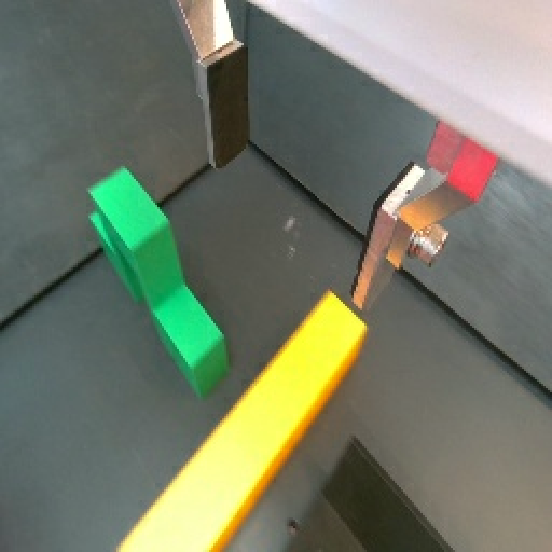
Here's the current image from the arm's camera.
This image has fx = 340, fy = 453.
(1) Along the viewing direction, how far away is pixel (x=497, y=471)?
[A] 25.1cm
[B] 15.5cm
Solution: A
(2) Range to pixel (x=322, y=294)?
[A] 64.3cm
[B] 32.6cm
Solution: B
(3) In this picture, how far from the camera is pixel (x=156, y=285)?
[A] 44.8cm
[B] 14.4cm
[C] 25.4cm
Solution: C
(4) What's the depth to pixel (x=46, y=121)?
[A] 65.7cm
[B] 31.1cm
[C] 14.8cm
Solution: B
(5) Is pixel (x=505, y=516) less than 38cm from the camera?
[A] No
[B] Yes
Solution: B
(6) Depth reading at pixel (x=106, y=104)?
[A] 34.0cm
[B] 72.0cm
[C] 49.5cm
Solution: A
